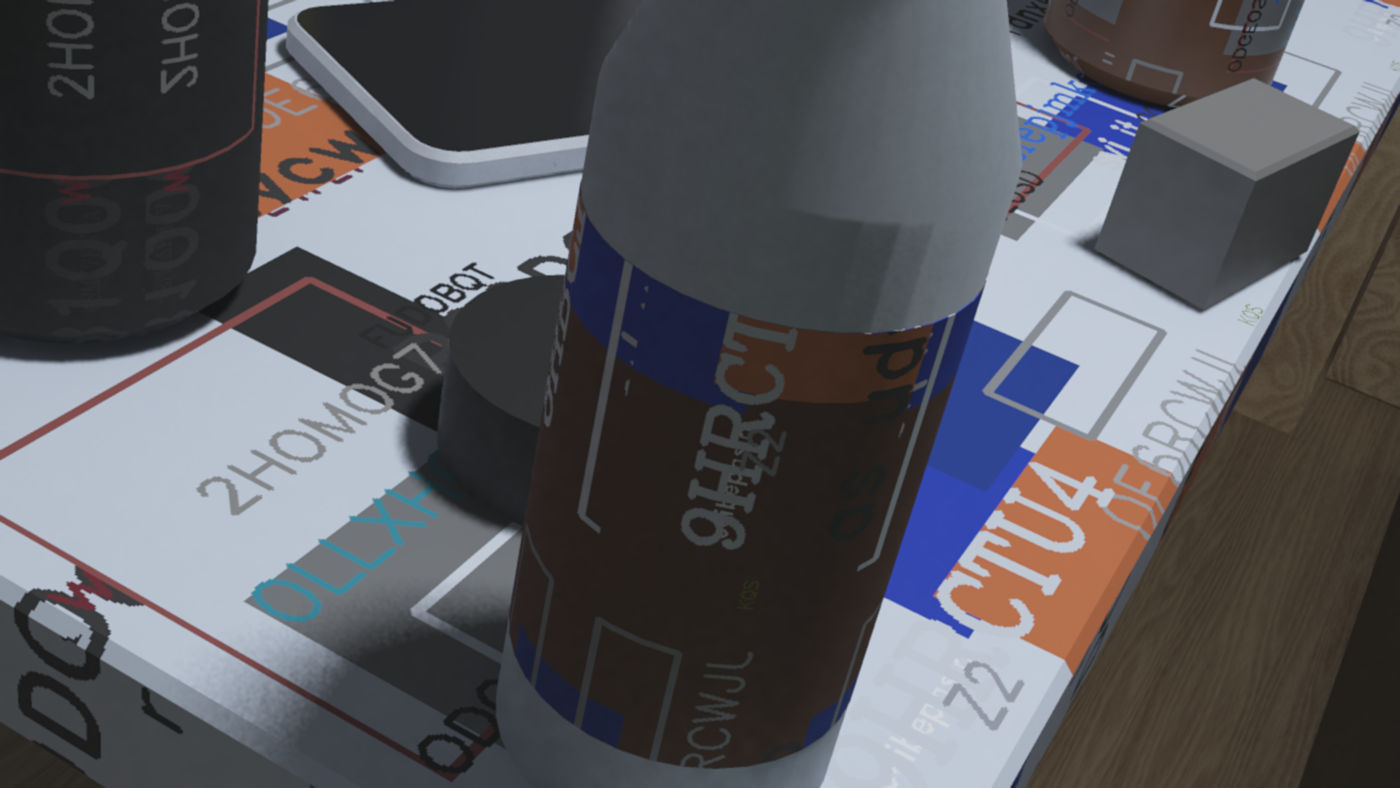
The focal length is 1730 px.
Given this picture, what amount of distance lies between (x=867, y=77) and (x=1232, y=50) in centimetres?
30.9

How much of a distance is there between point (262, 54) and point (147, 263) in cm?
3.8

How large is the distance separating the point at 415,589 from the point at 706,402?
84mm

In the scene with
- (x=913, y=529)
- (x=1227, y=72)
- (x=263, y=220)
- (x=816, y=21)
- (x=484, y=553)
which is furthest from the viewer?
(x=1227, y=72)

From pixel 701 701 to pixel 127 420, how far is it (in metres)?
0.115

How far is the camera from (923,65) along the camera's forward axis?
16.7 centimetres

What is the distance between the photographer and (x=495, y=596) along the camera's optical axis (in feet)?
0.826

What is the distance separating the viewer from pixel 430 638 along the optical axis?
0.794 feet

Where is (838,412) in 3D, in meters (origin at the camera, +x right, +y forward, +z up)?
(0.015, 0.182, -0.002)

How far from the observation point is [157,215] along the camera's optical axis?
27.0 centimetres

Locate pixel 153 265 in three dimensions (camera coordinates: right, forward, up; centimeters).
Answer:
(-8.7, 27.5, 2.0)

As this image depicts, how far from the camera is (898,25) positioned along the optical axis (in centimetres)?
16.5

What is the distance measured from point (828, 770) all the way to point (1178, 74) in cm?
27.1

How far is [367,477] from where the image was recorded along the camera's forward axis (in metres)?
0.269

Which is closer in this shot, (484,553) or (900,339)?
(900,339)

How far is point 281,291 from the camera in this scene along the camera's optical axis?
0.307 metres

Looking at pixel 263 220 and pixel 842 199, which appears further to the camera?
pixel 263 220

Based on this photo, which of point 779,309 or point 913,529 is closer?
point 779,309

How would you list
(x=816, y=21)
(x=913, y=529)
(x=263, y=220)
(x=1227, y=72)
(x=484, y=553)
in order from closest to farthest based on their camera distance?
(x=816, y=21), (x=484, y=553), (x=913, y=529), (x=263, y=220), (x=1227, y=72)

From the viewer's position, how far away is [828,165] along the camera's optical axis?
0.547 ft

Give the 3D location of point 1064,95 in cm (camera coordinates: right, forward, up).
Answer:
(9.5, 45.1, 7.8)

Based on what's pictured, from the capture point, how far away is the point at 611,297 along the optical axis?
0.602 ft

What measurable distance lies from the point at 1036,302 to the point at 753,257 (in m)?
0.195
